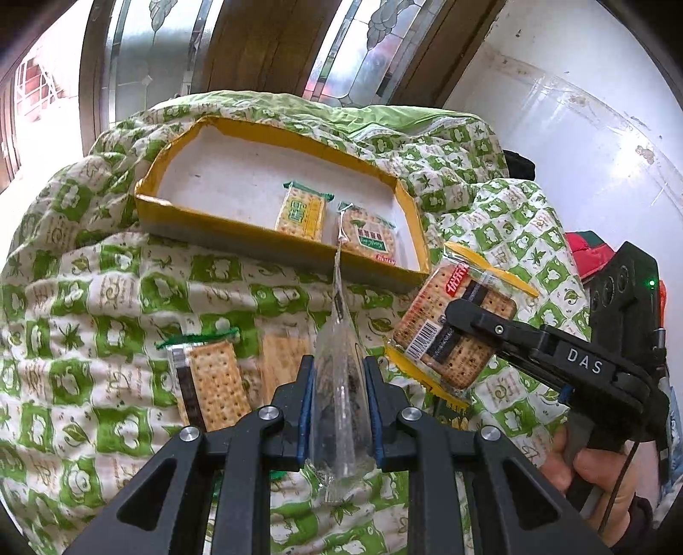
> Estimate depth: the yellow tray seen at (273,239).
~20.0 cm
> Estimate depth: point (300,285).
~22.3 cm
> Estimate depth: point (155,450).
~11.5 cm
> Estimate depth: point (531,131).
~62.2 cm
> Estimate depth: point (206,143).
~26.4 cm
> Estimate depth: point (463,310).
~15.5 cm
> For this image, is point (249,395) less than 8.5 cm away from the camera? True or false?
False
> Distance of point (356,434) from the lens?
~6.6 cm
